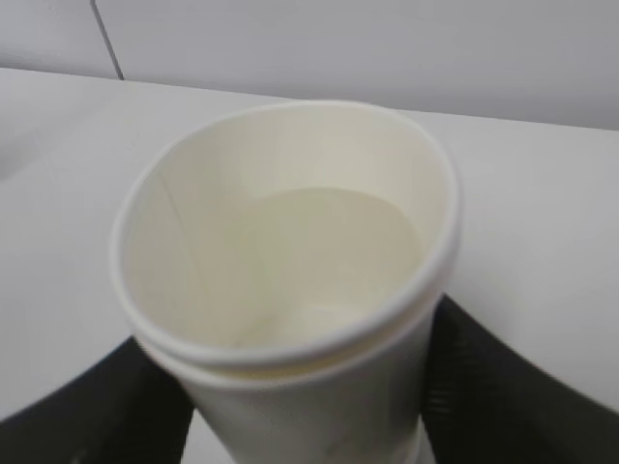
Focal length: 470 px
- What's the difference between how far the cup located at (291, 251) is and how far pixel (391, 127) is from the camera?
A: 2.2 cm
B: 3.4 cm
- B
- How much more depth does pixel (532, 293) have than pixel (281, 260)?
A: 3.3 cm
B: 2.2 cm
- A
- Any idea how far the cup located at (291, 251) is from pixel (281, 260)?
- 0.4 cm
- Of pixel (459, 41) and pixel (27, 74), which sits deeper in the scene?
A: pixel (27, 74)
B: pixel (459, 41)
- A
- Depth comparison between pixel (444, 407) and pixel (589, 88): which is farther?
A: pixel (444, 407)
B: pixel (589, 88)
- B
